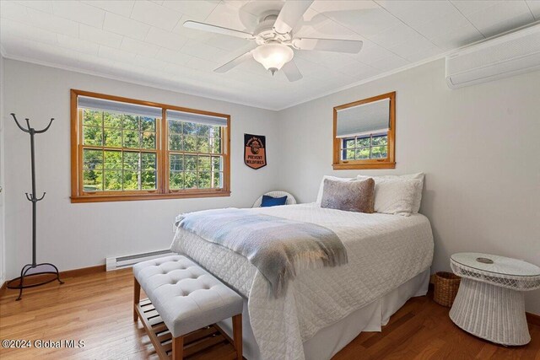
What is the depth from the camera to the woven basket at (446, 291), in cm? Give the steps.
Opposite edges: (446, 271), (446, 307)
True size parallel to the image plane ≈ 32.3 cm
Apparent size = 307 − 271 = 36 px
Focal length ≈ 260 px
Distance from the camera = focal length × true size ÷ apparent size = 260 × 32.3 ÷ 36 = 233.3 cm
